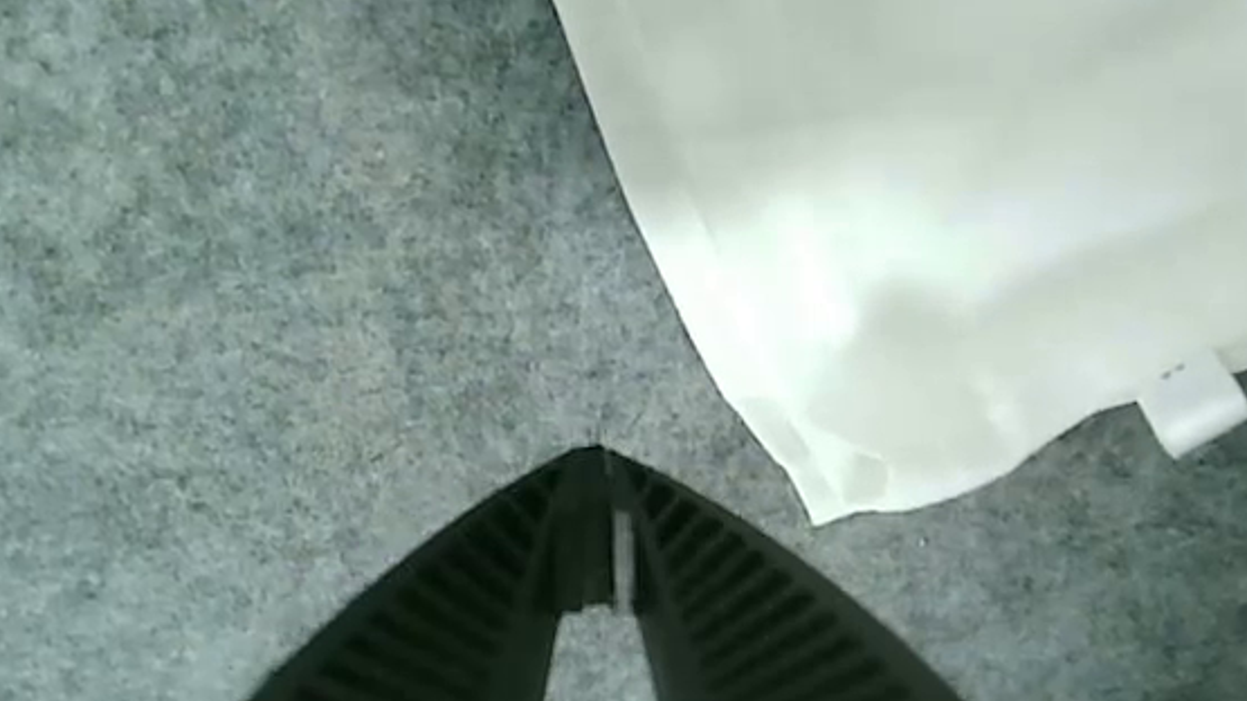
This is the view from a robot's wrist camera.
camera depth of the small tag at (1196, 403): 18 cm
